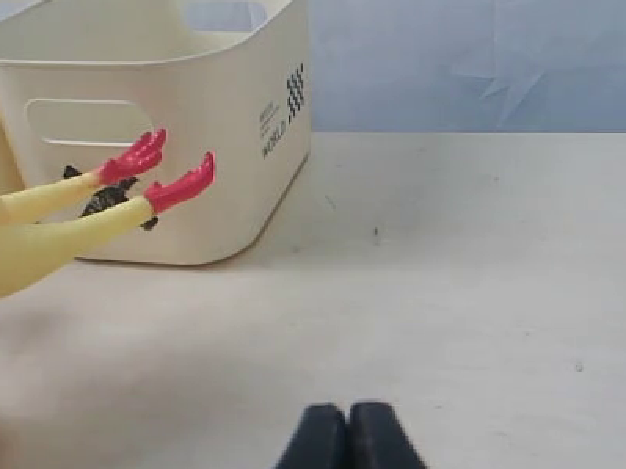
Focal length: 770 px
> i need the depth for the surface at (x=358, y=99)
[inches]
32.1 in
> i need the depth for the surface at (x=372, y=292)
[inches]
18.9 in
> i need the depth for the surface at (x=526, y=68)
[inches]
29.6 in
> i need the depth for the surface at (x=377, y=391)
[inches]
15.8 in
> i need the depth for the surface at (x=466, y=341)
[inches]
17.0 in
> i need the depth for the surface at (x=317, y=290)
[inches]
19.2 in
